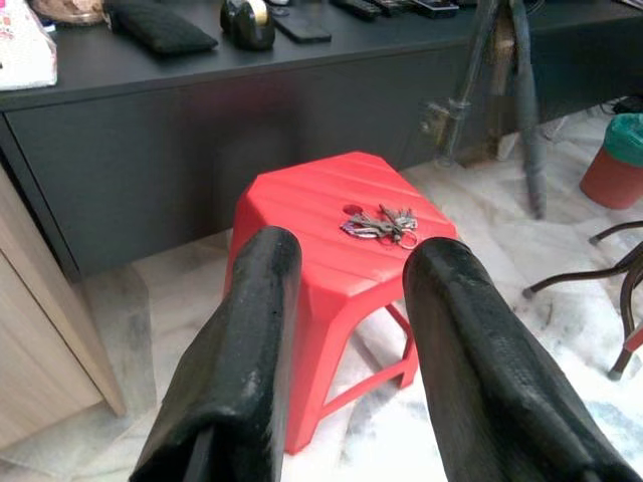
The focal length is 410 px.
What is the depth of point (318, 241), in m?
0.563
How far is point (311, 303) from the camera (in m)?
0.519
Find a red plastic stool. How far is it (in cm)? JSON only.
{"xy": [352, 276], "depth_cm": 52.7}
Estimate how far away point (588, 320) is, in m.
1.113
